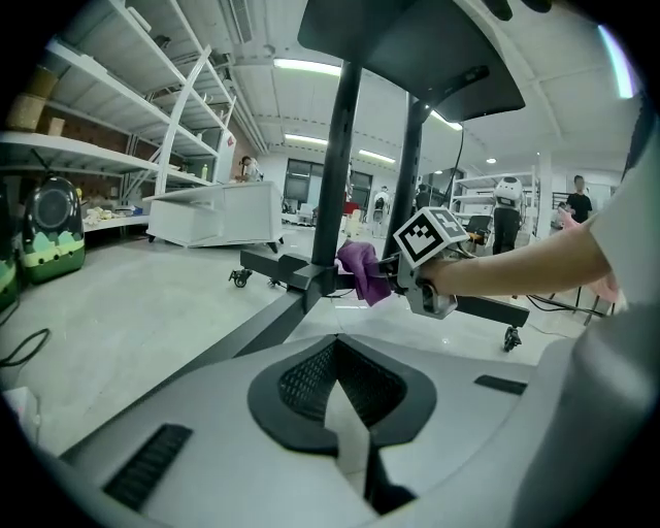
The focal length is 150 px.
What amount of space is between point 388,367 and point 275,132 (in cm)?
565.9

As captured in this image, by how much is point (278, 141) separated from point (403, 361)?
6114mm

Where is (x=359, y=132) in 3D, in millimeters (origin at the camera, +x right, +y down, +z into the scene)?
(762, -3491, 3506)

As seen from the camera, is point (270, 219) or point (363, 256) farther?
point (270, 219)

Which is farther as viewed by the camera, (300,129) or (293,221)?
(293,221)

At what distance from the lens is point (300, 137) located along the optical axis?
3.67m

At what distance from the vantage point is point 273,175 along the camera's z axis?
4.82m

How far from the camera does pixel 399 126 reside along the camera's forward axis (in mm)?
2868

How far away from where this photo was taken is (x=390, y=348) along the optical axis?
0.276ft

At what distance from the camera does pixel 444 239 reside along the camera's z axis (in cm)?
17.1

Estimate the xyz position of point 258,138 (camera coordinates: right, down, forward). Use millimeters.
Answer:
(-2158, -3598, 3650)

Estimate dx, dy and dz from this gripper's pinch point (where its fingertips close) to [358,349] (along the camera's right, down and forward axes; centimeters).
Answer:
(0.8, 0.0, -2.5)

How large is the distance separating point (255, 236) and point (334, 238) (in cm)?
73.0

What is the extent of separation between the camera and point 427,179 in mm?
4669

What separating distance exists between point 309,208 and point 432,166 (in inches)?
176.45

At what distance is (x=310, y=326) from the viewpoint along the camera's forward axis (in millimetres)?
338

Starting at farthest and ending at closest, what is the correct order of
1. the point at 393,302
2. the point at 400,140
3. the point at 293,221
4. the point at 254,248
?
the point at 293,221, the point at 400,140, the point at 254,248, the point at 393,302

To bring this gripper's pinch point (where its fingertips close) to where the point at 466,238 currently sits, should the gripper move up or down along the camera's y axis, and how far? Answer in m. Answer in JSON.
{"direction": "up", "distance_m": 0.084}

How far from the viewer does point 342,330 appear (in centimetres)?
33.8

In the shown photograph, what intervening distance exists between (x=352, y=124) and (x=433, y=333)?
1.743ft

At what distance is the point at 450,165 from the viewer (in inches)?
146.44

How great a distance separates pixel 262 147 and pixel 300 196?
6.935 ft

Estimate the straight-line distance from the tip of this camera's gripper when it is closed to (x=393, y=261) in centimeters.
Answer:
18.6

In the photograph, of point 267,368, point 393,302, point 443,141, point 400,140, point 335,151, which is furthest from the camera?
point 400,140

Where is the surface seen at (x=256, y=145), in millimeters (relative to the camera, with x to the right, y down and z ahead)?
(-2437, -3717, 4085)

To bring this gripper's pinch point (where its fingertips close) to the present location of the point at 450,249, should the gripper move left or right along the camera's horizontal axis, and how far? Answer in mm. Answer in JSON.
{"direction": "right", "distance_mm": 164}
